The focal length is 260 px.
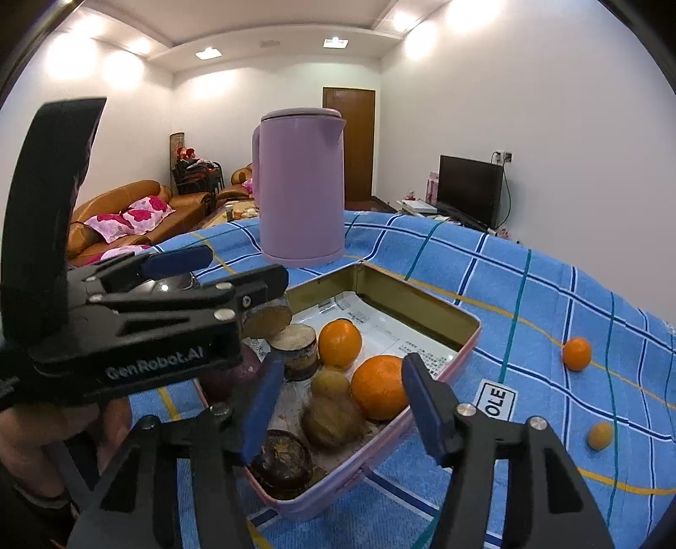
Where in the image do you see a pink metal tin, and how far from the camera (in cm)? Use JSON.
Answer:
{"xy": [423, 302], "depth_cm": 23.6}

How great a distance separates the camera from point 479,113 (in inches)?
57.73

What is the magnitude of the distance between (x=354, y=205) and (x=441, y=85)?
2.49 meters

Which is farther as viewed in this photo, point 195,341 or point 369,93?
point 369,93

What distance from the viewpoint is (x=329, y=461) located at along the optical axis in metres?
0.14

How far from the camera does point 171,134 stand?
10.231 ft

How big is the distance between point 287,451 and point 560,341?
306mm

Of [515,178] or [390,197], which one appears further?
[390,197]

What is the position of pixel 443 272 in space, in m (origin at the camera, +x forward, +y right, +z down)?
(0.330, 0.139, -0.025)

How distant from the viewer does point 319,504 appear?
0.10m

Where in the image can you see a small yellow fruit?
(600, 436)

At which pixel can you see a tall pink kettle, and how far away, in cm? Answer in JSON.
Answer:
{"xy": [299, 186], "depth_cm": 32.4}

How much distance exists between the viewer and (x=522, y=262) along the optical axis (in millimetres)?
299

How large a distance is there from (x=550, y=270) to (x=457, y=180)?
1.83 metres

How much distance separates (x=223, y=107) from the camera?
3.15 meters

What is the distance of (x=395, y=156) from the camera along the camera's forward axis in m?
3.23

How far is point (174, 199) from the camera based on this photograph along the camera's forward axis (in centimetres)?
287.9

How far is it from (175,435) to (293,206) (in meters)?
0.32

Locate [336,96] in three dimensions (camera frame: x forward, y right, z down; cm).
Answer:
(340.0, -7.3, -319.0)

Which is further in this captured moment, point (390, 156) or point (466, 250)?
point (390, 156)
